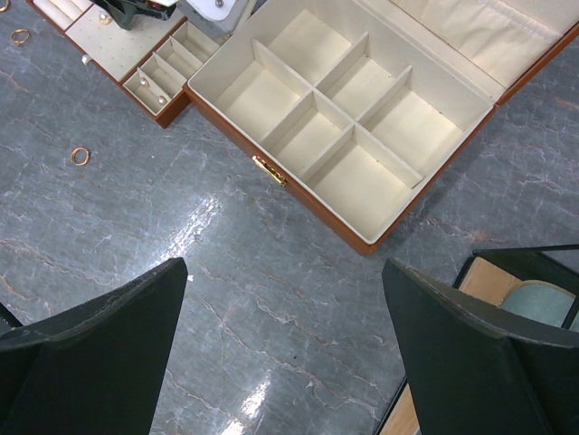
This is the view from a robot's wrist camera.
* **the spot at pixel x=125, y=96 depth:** 39.2 centimetres.
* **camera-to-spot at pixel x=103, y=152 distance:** 38.3 centimetres.
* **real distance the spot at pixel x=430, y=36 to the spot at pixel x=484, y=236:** 19.7 centimetres.
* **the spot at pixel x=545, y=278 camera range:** 29.1 centimetres.
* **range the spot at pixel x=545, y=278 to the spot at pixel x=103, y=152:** 44.3 centimetres.
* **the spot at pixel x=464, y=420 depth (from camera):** 8.3 centimetres.
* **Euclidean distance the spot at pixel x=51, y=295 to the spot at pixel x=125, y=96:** 22.7 centimetres.
